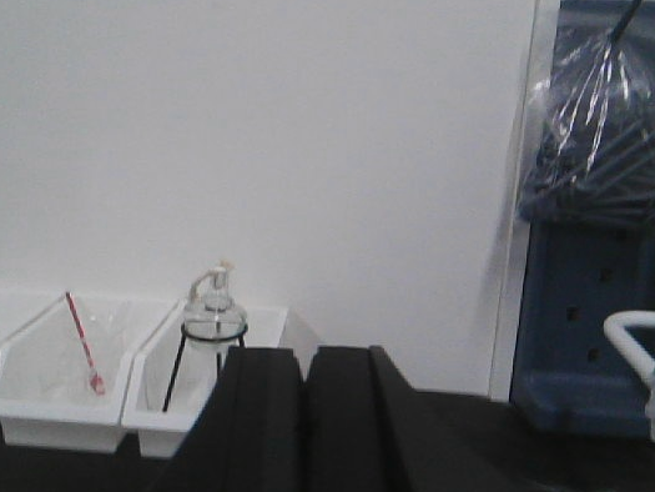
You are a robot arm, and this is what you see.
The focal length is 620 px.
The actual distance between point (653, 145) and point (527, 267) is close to 8.3 inches.
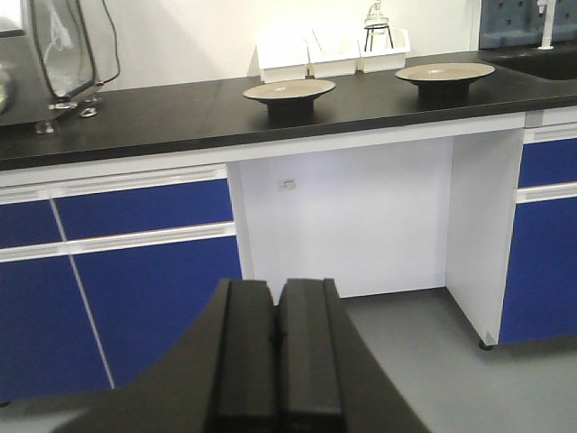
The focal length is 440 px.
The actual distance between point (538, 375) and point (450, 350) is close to 9.1 inches.
